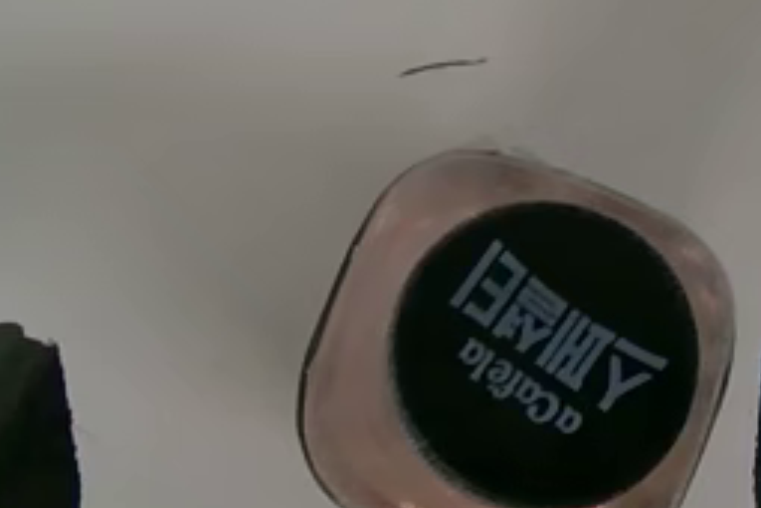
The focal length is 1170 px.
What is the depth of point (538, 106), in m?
0.317
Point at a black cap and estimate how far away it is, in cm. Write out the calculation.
Position in the image: (544, 348)
Endpoints: (392, 357), (696, 357)
Apparent span = 696 - 392 = 304 px
Physical span ≈ 3.9 cm
Distance from the camera = focal length · physical span / apparent span = 1170 · 3.9 / 304 = 15.0 cm
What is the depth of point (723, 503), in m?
0.307
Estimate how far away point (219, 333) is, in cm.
30.6
